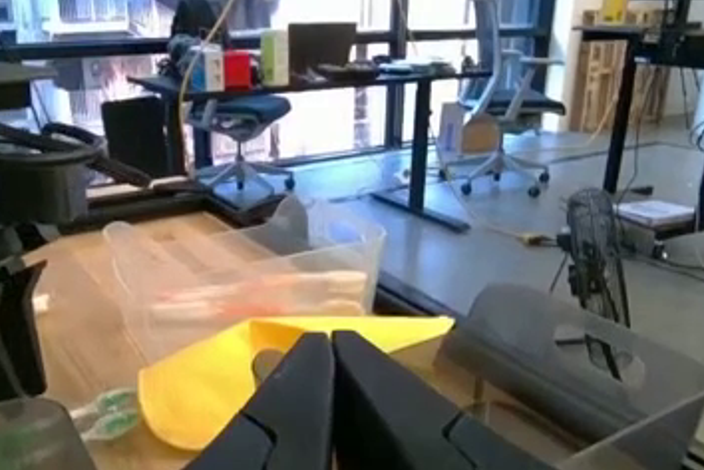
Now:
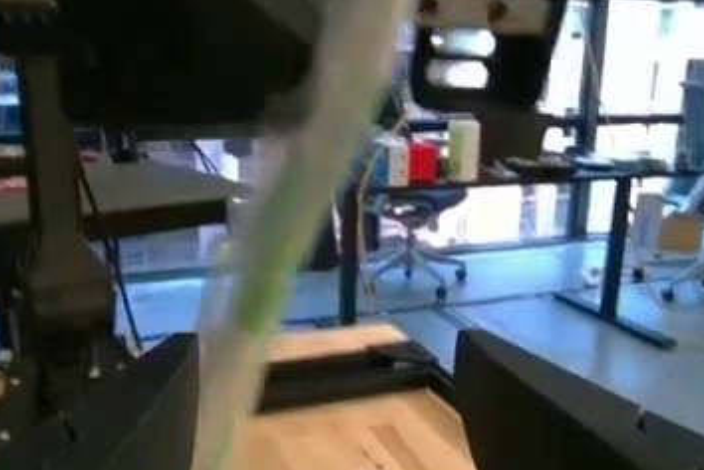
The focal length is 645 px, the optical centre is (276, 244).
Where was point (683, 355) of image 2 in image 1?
[474, 236]
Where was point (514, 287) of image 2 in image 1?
[337, 192]
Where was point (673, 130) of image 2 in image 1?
[472, 44]
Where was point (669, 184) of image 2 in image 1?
[460, 88]
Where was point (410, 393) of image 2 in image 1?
[190, 215]
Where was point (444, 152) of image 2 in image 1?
[258, 59]
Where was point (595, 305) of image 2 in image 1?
[405, 201]
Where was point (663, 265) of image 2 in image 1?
[463, 164]
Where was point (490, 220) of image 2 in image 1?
[316, 135]
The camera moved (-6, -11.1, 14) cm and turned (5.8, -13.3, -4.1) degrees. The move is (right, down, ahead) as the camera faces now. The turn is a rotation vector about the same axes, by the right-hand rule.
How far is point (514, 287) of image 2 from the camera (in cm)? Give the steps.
In image 1: (337, 192)
Lens distortion: small
With the camera's turn undone = (337, 192) rotated by (-5.8, 13.3, 4.1) degrees = (495, 267)
Shift in y = 267 - 287 = -20 px
Pixels from centre = 267 - 244 = 23 px
Depth = (focal length * move down - pixels from centre * move ahead) / shift = (645 * (-11.1) - 23 * 14) / (-20) = (-7159.5 - 322) / (-20) = -7481.5 / (-20) = 374.1 cm
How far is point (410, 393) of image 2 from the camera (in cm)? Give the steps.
In image 1: (190, 215)
Lens distortion: small
With the camera's turn undone = (190, 215) rotated by (-5.8, 13.3, 4.1) degrees = (340, 280)
Shift in y = 280 - 393 = -113 px
Pixels from centre = 280 - 244 = 36 px
Depth = (focal length * move down - pixels from centre * move ahead) / shift = (645 * (-11.1) - 36 * 14) / (-113) = (-7159.5 - 504) / (-113) = -7663.5 / (-113) = 67.8 cm
